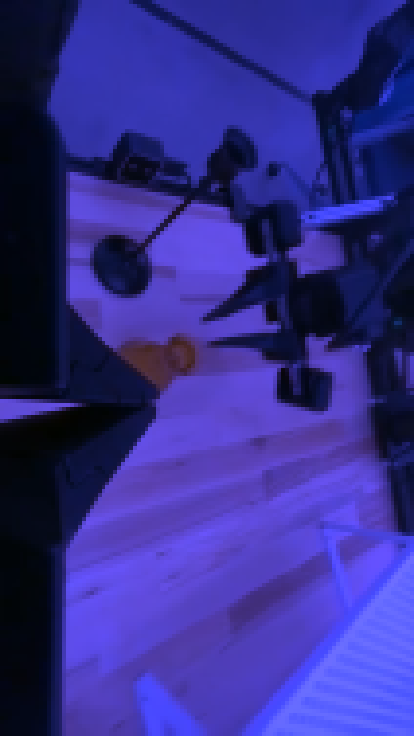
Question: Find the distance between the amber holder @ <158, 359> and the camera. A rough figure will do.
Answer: 36 cm

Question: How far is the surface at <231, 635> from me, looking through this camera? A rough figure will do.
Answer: 42 cm

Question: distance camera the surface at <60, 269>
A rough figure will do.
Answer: 3 cm

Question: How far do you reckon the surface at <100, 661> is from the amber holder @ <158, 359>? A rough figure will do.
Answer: 28 cm

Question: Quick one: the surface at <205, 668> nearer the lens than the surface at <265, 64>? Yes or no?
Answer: yes

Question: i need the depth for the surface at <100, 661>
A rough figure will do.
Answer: 33 cm

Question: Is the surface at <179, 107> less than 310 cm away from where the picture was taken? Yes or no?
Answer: yes

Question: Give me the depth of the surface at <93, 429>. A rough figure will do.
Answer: 7 cm

